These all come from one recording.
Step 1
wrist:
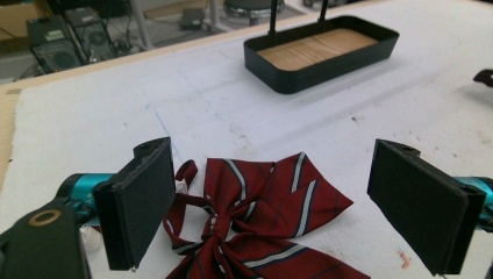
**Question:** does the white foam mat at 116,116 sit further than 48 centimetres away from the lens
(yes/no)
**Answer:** No.

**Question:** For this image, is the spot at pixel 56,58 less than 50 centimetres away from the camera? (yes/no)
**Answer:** No.

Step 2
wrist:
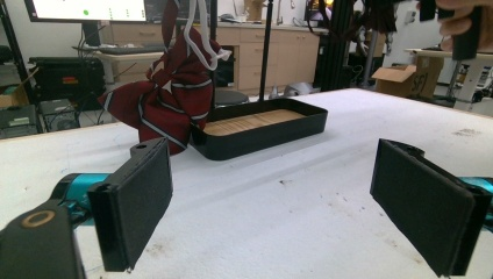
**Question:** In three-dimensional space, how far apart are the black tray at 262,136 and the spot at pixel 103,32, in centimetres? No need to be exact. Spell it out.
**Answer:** Two hundred forty-six centimetres.

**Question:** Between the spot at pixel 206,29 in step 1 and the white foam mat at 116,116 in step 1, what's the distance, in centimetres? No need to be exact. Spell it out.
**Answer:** Two hundred four centimetres.

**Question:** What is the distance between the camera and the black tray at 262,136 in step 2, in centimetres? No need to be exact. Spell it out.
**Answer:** Thirty-one centimetres.

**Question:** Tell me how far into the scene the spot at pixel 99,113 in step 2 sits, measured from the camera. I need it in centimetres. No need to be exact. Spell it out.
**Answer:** Two hundred forty-two centimetres.

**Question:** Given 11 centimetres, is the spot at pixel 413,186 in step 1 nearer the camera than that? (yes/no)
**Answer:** Yes.

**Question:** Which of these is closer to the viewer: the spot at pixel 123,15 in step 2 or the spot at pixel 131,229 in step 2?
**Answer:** The spot at pixel 131,229 in step 2.

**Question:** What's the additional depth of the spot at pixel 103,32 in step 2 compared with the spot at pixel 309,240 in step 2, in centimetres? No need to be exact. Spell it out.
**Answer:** Two hundred one centimetres.

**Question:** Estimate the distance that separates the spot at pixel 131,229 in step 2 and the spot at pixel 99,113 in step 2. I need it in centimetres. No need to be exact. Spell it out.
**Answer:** Two hundred seventy-four centimetres.

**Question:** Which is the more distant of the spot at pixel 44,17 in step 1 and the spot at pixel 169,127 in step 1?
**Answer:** The spot at pixel 44,17 in step 1.

